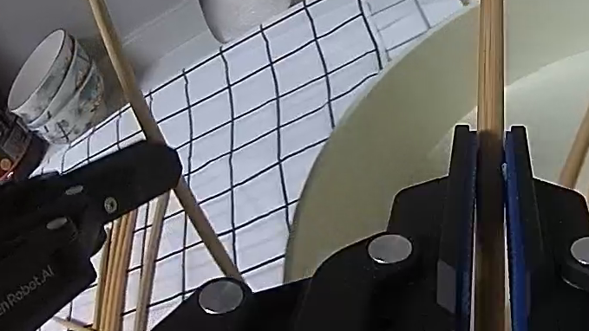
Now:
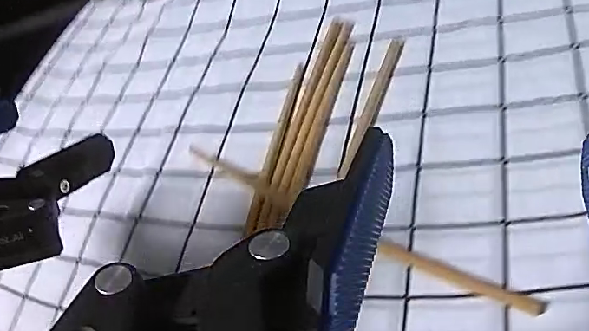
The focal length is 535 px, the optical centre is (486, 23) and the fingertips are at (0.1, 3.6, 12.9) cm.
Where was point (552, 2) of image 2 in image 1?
[268, 124]
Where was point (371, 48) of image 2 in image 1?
[149, 201]
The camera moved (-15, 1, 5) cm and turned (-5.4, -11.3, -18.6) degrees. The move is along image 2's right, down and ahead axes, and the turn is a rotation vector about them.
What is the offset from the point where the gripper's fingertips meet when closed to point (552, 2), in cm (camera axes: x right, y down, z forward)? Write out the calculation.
Match in image 1: (268, 124)
Lens distortion: too large to triangulate
Depth by eye: about 37.6 cm
Right of the camera = (x - centre x) * depth / focal length = (552 - 486) * 37.6 / 535 = 4.6 cm
Down from the camera = (y - centre y) * depth / focal length = (2 - 23) * 37.6 / 535 = -1.5 cm
From the fingertips = (right, down, depth) - fingertips = (4.6, -1.5, 37.6) - (0.1, 3.6, 12.9) = (4.5, -5.1, 24.7) cm
Is that point where the fingertips would close? no
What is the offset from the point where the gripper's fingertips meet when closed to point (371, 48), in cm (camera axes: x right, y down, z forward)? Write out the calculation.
Match in image 1: (149, 201)
Lens distortion: too large to triangulate
Depth by eye: about 37.4 cm
Right of the camera: about -8.2 cm
Down from the camera: about 1.7 cm
From the fingertips = (right, down, depth) - fingertips = (-8.2, 1.7, 37.4) - (0.1, 3.6, 12.9) = (-8.3, -1.9, 24.5) cm
Is that point where the fingertips would close? no
